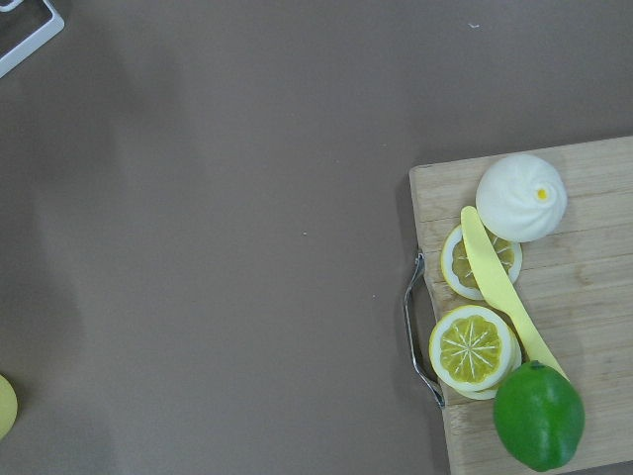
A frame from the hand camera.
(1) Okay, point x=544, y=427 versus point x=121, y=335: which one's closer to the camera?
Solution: Point x=544, y=427
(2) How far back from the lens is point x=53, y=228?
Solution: 334mm
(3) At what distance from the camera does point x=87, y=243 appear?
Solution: 336mm
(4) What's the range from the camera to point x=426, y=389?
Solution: 346mm
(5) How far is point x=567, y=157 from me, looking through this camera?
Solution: 334mm
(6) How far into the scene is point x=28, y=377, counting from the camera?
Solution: 334mm
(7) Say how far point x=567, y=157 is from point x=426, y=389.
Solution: 200mm
